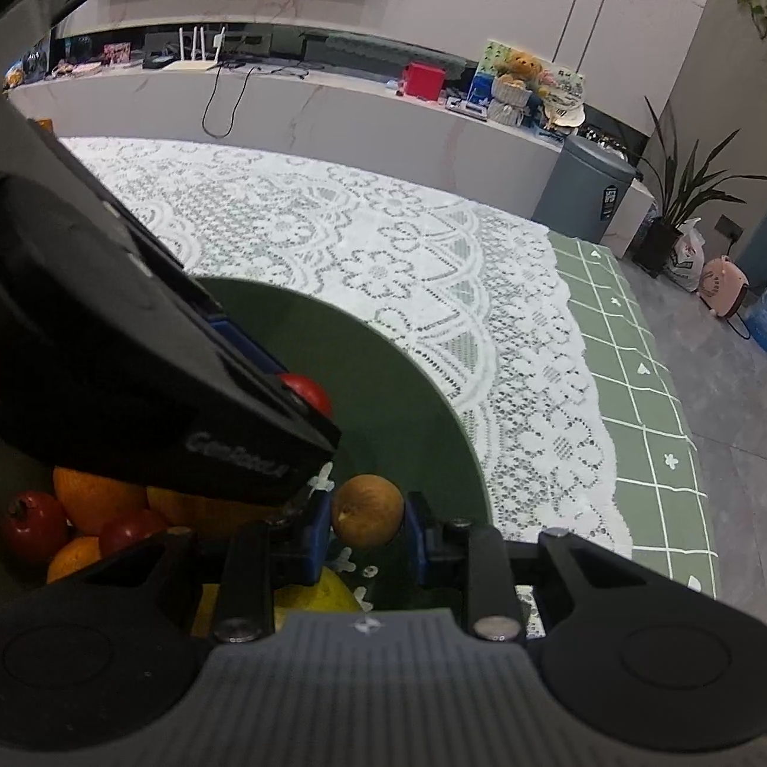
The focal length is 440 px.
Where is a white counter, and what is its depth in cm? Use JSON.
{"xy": [317, 117], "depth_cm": 128.9}
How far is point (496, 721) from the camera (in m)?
0.04
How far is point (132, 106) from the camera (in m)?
1.26
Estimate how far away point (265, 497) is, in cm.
8.7
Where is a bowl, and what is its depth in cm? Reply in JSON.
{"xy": [422, 413], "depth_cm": 16.4}
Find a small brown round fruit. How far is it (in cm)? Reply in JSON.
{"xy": [367, 510], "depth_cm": 13.5}
